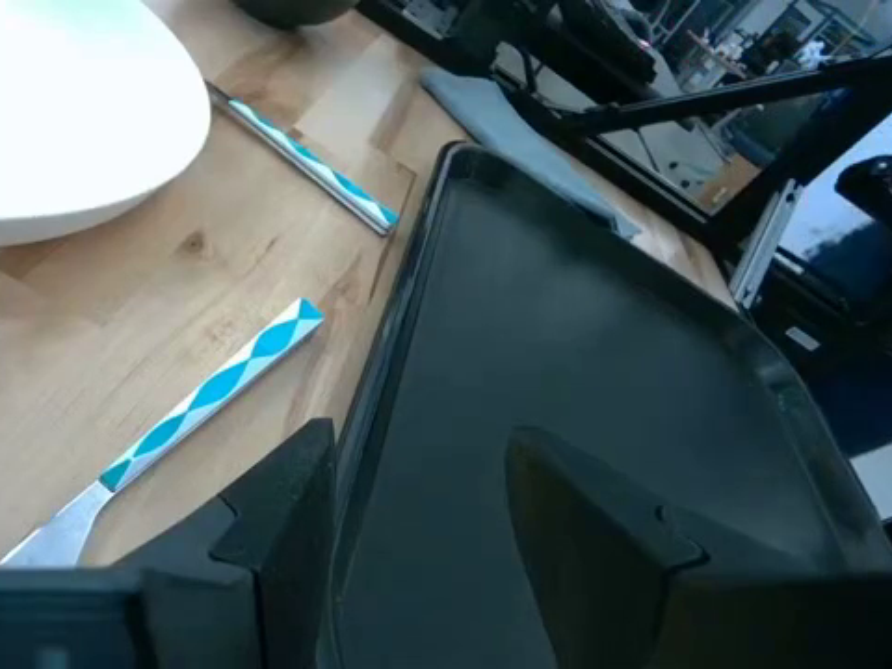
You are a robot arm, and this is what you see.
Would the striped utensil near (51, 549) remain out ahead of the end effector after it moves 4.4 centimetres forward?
nope
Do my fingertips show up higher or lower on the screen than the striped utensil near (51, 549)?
higher
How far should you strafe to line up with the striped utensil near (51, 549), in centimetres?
8.7 centimetres to the left
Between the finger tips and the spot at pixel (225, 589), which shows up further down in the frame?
the spot at pixel (225, 589)
